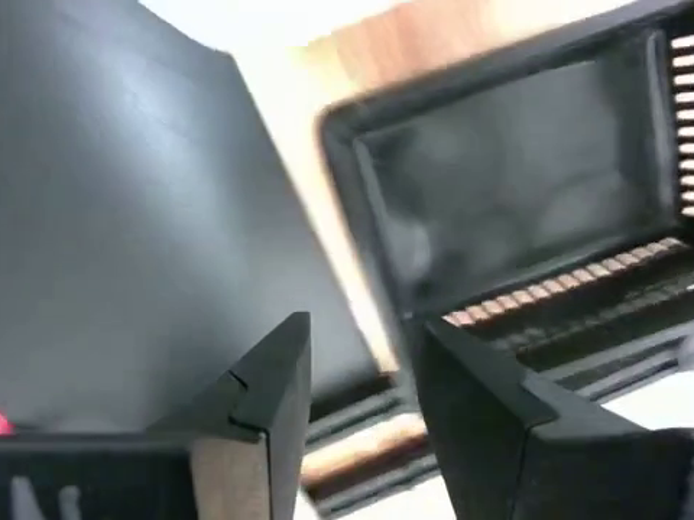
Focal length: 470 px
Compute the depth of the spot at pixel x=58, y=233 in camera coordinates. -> 237 mm
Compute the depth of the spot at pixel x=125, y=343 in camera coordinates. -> 259 mm
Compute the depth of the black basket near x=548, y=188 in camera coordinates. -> 257 mm
